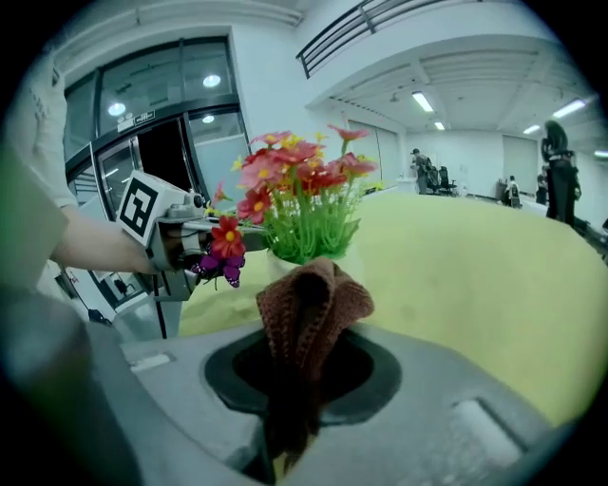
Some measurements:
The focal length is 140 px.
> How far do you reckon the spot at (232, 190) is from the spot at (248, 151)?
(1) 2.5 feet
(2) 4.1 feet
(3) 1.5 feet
1
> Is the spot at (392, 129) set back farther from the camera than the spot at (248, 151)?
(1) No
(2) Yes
2
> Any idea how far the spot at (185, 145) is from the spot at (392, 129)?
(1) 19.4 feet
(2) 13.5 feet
1
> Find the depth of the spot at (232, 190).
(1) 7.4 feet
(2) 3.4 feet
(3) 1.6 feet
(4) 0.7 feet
1
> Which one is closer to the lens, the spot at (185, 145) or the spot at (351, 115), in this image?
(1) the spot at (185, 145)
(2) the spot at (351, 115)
1
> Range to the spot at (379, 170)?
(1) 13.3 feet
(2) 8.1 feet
1
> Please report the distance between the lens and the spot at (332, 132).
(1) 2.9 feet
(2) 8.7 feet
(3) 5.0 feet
2
